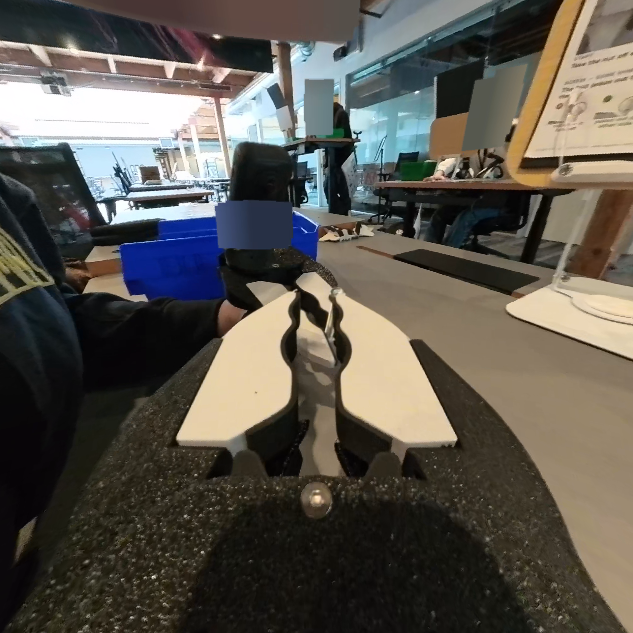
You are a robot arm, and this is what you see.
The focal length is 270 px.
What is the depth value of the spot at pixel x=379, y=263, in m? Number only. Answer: 0.56
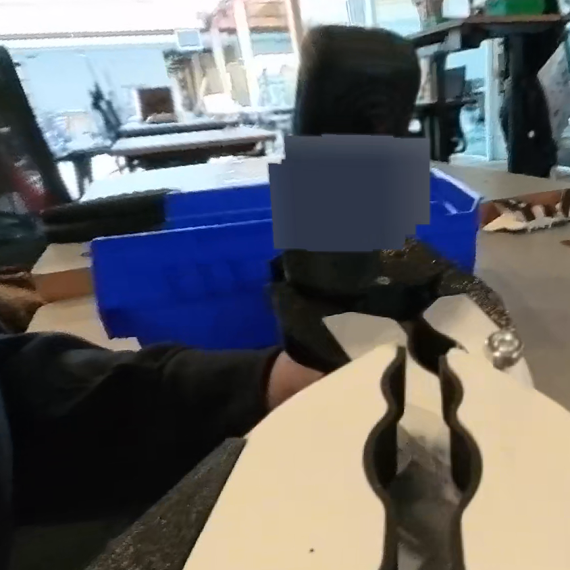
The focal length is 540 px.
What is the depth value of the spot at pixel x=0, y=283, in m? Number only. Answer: 1.33
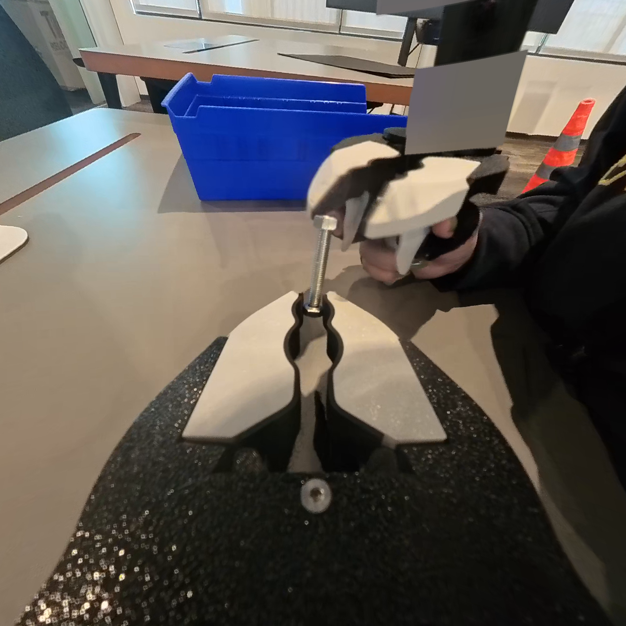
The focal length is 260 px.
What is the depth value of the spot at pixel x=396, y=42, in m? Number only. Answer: 2.87
